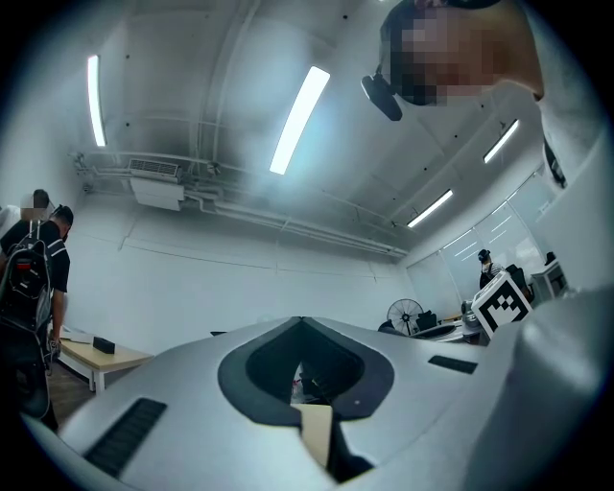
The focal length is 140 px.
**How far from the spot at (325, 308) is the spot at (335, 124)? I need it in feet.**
10.2 feet

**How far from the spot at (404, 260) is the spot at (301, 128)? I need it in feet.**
14.9 feet

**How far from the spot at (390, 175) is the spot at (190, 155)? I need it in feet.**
12.6 feet

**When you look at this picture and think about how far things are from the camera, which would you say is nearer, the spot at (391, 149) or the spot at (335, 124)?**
The spot at (335, 124)

